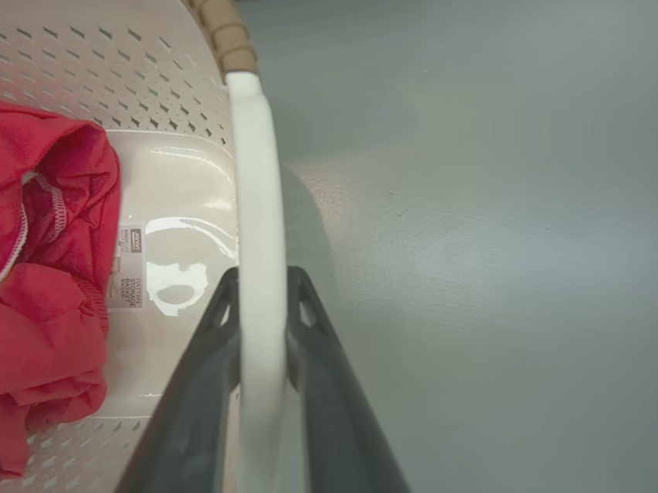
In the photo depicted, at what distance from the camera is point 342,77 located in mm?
213

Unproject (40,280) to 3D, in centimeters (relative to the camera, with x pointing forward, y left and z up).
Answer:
(17.4, 14.5, -1.7)

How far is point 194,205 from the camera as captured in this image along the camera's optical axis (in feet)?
0.778

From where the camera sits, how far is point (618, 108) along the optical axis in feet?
0.714

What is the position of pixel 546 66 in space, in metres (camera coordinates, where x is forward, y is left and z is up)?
(0.221, -0.115, 0.096)

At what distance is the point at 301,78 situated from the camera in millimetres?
211

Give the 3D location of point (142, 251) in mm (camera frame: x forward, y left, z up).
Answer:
(234, 121, -2)

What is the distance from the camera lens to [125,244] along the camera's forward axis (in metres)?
0.233

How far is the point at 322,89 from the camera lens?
21.2 cm

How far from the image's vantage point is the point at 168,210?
9.41 inches

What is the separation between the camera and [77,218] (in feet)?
0.708

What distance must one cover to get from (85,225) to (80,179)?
0.028m

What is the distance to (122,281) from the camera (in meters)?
0.229

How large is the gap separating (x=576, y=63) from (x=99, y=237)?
0.946 feet
